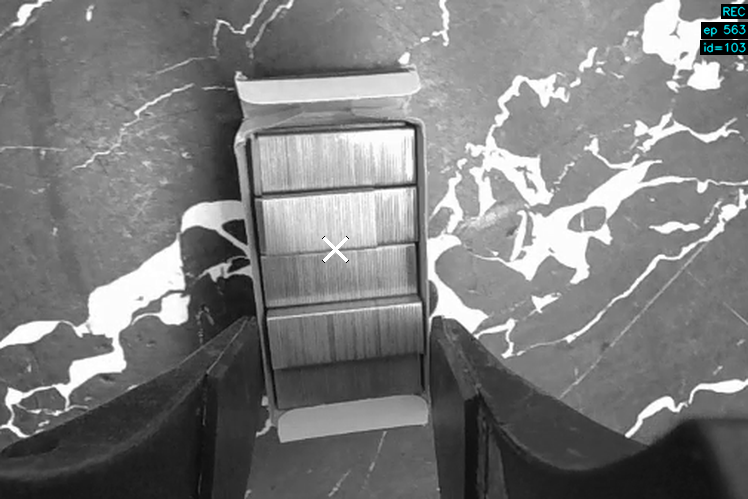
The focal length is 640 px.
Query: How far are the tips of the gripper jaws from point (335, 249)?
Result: 0.022 metres
